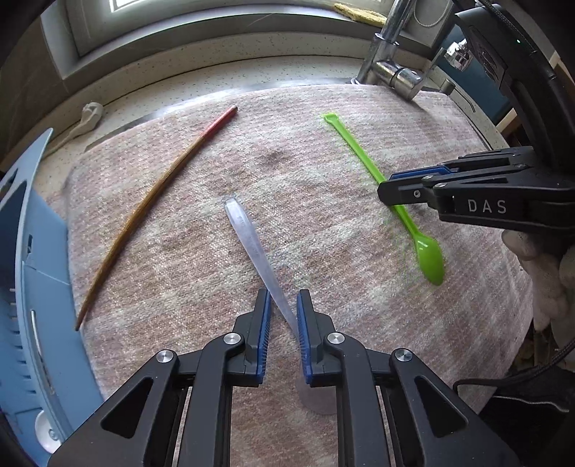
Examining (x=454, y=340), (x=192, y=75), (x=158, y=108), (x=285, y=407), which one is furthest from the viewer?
(x=192, y=75)

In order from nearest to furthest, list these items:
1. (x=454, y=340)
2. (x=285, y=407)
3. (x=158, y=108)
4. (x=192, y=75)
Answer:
(x=285, y=407), (x=454, y=340), (x=158, y=108), (x=192, y=75)

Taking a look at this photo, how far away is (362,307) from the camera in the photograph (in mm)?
128

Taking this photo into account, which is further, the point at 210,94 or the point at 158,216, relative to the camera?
the point at 210,94

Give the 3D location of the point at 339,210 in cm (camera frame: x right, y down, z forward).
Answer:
(3.8, -1.9, 14.9)

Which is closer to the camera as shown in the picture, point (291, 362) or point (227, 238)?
point (291, 362)

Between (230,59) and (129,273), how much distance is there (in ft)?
1.110

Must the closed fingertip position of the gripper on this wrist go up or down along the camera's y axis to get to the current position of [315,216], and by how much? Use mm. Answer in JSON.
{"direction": "up", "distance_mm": 50}

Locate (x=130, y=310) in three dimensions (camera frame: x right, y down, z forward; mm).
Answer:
(-96, 45, 109)

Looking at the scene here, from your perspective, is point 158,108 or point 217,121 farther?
point 158,108

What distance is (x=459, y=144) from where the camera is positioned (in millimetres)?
206

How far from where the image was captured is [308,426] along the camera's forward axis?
98 millimetres

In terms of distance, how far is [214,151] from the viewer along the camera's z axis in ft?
0.507

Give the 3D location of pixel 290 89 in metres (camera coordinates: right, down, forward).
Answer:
(0.007, -0.150, 0.188)

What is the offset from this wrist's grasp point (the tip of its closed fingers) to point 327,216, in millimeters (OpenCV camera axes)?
(29, -50, 16)

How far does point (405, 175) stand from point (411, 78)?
0.578 feet

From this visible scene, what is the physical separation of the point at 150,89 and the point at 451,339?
45.3 centimetres

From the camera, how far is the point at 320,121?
177mm

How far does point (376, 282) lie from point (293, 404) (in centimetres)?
9.3

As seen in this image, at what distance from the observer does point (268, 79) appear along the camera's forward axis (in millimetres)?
251

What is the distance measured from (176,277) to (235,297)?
3.8 centimetres

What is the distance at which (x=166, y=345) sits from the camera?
10.6 centimetres

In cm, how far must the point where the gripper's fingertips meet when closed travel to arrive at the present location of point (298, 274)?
1.6

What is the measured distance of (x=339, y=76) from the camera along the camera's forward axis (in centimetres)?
28.0

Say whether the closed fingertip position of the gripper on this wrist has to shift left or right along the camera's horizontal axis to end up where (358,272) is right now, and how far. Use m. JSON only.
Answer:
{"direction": "right", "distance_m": 0.048}

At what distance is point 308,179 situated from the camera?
0.503 ft

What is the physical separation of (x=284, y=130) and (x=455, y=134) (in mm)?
247
